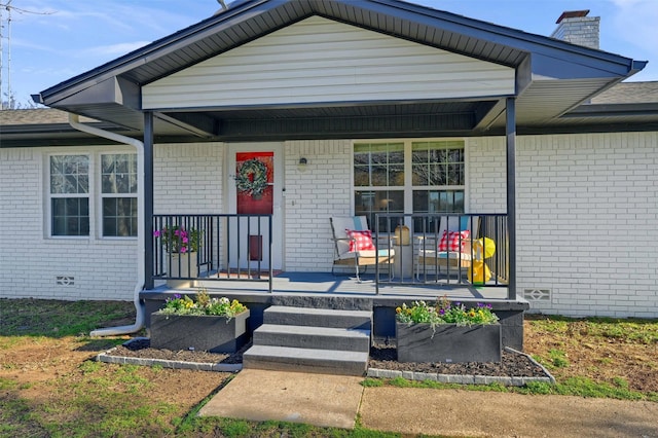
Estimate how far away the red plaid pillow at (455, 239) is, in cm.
564.5
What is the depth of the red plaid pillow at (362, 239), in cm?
591.0
